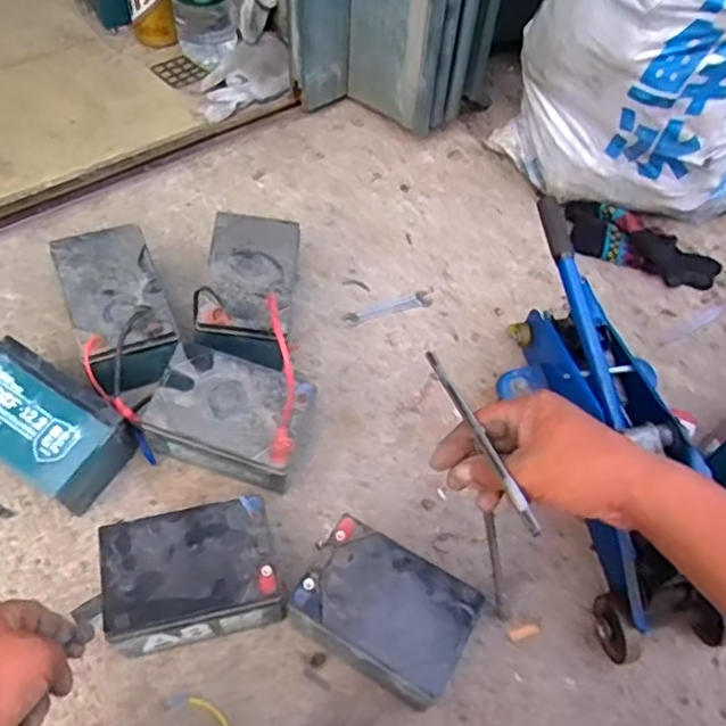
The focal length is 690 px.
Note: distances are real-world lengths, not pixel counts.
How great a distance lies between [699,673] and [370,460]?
15.29 inches

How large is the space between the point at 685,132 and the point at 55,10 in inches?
40.53

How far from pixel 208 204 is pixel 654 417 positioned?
611mm

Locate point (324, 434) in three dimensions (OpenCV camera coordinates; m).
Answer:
(-0.044, 0.081, 0.783)

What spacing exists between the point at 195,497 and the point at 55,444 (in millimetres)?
160

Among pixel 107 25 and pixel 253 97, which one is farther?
pixel 107 25

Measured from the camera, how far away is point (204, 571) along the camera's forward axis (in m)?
0.602

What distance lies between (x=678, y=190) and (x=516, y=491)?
2.121ft

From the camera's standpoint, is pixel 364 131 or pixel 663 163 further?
pixel 364 131

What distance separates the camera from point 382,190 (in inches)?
37.98

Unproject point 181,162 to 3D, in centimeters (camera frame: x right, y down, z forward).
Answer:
(-24.9, -27.5, 94.0)

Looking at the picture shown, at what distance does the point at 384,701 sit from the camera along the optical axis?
638mm

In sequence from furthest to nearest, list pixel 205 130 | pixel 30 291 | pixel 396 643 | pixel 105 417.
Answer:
pixel 205 130 → pixel 30 291 → pixel 105 417 → pixel 396 643

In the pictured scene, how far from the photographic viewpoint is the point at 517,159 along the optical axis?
1.043 meters

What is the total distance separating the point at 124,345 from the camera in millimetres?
691

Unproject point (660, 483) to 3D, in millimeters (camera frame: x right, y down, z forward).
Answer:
(173, 70, 398)

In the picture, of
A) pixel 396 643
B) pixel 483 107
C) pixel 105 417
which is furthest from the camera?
pixel 483 107

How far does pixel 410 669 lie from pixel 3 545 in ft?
1.405

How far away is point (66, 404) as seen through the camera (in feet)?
2.162

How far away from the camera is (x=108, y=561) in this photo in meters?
0.601

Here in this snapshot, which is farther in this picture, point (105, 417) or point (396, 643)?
point (105, 417)

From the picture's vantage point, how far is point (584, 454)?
43.0 cm

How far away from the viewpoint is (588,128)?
89.8 cm
